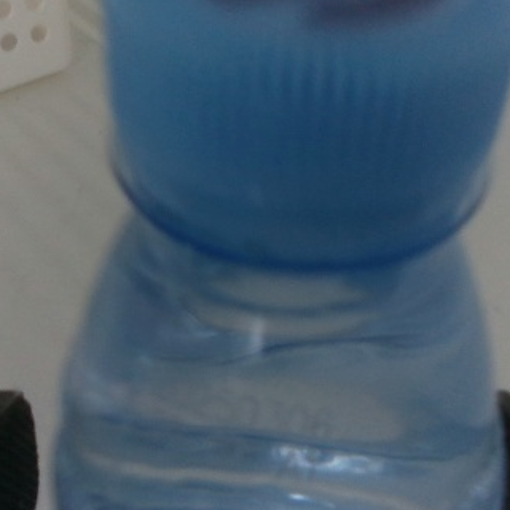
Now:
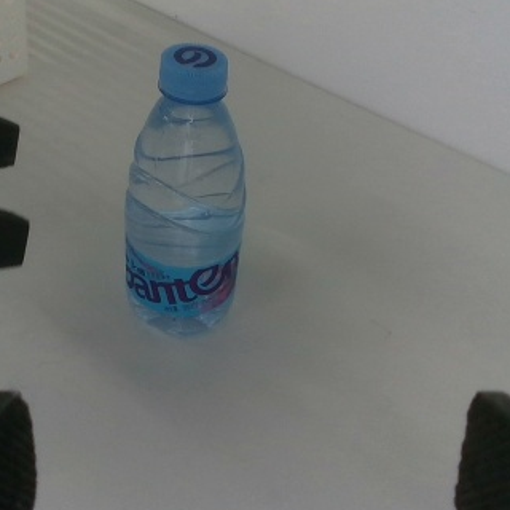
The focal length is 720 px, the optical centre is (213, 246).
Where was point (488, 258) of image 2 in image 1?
out of view
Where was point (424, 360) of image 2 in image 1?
out of view
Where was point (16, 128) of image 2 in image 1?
moved
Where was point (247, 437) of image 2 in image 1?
out of view
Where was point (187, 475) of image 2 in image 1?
out of view
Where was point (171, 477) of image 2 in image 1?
out of view
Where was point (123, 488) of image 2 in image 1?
out of view
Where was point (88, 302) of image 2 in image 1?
out of view
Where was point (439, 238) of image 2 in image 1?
out of view
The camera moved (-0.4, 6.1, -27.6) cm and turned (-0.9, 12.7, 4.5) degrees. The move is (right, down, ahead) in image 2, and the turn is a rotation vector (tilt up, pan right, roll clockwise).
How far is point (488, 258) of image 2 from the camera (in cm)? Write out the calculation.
Same point in image 1: out of view, so can't triangulate
Depth ≈ 48.6 cm
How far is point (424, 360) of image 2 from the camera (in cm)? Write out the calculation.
Same point in image 1: out of view, so can't triangulate
Depth ≈ 41.5 cm
